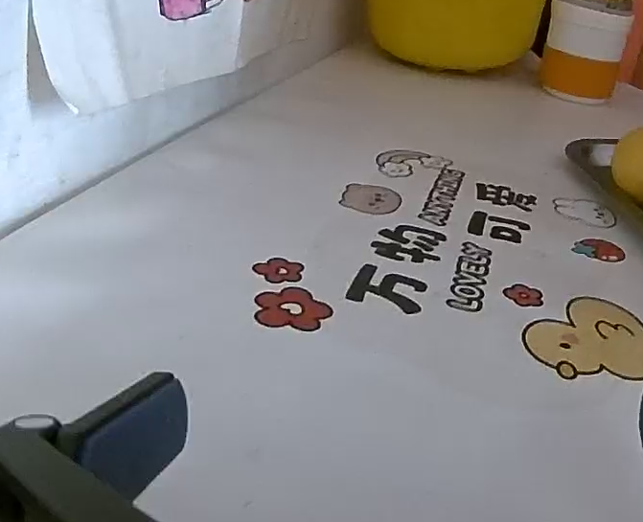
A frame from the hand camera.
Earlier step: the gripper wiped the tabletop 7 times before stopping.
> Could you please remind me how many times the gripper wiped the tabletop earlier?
7 times
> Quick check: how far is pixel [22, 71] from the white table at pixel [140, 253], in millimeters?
96 mm
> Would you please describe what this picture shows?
A white tabletop decorated with cartoon pictures and lettering, with a rounded container, a banded cup and part of a plate near its far edge, and a dark gripper at the lower left.
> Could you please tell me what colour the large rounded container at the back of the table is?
It is yellow.
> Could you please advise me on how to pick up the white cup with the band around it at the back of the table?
Grip it gently around its sides and keep it upright so that nothing inside spills out.
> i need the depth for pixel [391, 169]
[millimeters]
429 mm
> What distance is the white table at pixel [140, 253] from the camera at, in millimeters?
301 mm
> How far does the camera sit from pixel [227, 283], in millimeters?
292 mm
